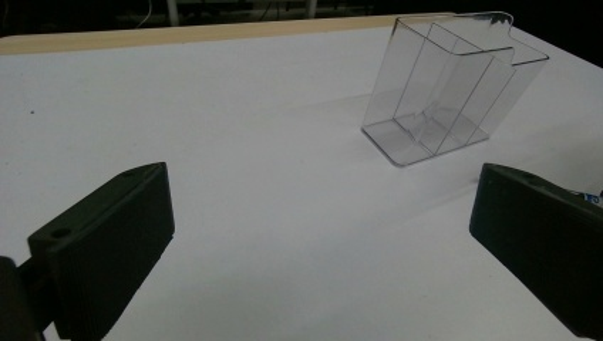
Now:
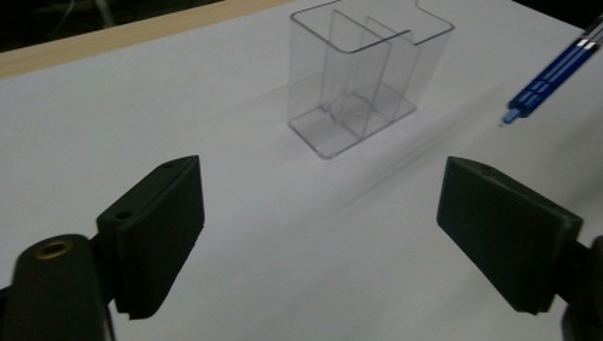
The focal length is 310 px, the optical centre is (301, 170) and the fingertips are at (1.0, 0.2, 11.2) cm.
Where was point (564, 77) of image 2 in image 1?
out of view
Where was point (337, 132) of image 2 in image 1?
[411, 145]
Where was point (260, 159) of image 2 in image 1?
[331, 156]
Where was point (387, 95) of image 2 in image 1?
[463, 122]
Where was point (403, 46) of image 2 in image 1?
[502, 63]
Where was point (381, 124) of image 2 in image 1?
[454, 145]
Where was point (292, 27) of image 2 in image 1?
[395, 29]
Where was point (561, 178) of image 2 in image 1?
out of view
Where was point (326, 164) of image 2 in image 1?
[398, 171]
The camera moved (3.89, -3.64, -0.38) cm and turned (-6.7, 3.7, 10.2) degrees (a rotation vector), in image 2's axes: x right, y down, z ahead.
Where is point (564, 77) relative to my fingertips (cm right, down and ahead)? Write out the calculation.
Same point in image 1: out of view, so can't triangulate
Depth by eye ≈ 15.1 cm
Right of the camera = (x − centre x) × depth / focal length = (564 − 301) × 15.1 / 310 = 12.8 cm
Down from the camera = (y − centre y) × depth / focal length = (77 − 170) × 15.1 / 310 = -4.5 cm
From the fingertips = (right, down, depth) − fingertips = (12.8, -4.5, 15.1) − (1.0, 0.2, 11.2) = (11.8, -4.7, 3.9) cm
Would closing now pinch that exact spot? no
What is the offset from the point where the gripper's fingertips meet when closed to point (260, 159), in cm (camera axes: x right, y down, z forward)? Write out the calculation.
Same point in image 1: (331, 156)
Lens distortion: small
With the camera's turn undone = (331, 156) rotated by (6.7, -3.7, -10.2) degrees = (305, 116)
Shift in x = 305 − 260 = 45 px
Pixels from centre = 305 − 301 = 4 px
Depth = (focal length × move right − pixels from centre × move ahead) / shift = (310 × 3.89 − 4 × (-0.38)) / 45 = (1205.9 − (-1.52)) / 45 = 1207.42 / 45 = 26.8 cm
Right of the camera = (x − centre x) × depth / focal length = (260 − 301) × 26.8 / 310 = -3.5 cm
Down from the camera = (y − centre y) × depth / focal length = (159 − 170) × 26.8 / 310 = -1.0 cm
From the fingertips = (right, down, depth) − fingertips = (-3.5, -1.0, 26.8) − (1.0, 0.2, 11.2) = (-4.5, -1.2, 15.6) cm
Would closing now pinch that exact spot? no
